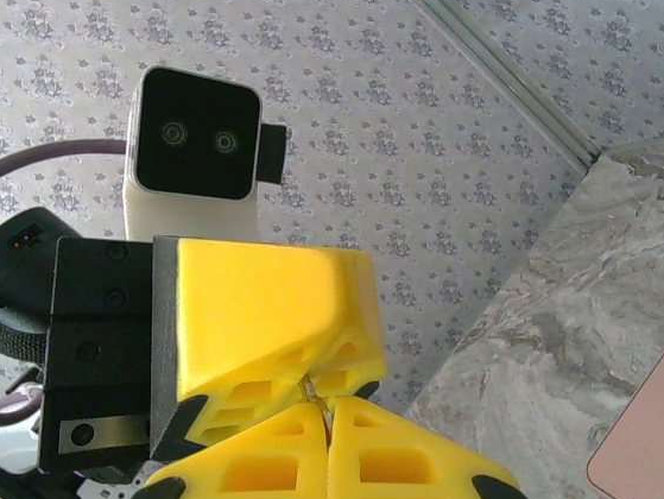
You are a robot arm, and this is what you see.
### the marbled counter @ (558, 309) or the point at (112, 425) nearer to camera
It looks like the point at (112, 425) is nearer.

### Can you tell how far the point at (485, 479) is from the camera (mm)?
It's about 63 mm away.

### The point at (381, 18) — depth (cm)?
Approximately 79.4 cm.

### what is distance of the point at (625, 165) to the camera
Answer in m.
Looks like 0.717 m.

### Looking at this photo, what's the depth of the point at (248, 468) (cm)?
That's 7.2 cm.

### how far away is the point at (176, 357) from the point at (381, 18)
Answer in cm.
It comes to 82.1 cm.

